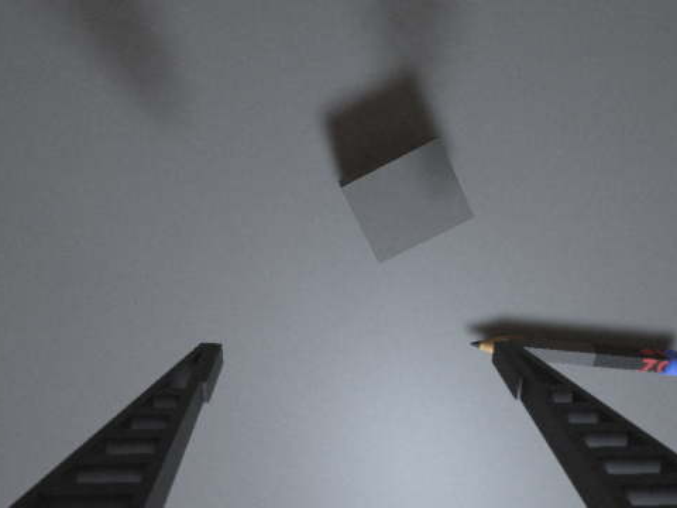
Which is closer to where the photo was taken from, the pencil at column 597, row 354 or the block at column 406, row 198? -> the block
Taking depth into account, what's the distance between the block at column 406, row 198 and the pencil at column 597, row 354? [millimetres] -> 111 millimetres
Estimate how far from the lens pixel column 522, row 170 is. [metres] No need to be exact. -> 0.19 metres
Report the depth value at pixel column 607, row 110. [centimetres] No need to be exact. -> 19 centimetres
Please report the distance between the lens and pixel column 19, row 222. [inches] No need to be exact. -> 8 inches
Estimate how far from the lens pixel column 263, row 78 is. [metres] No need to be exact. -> 0.18 metres
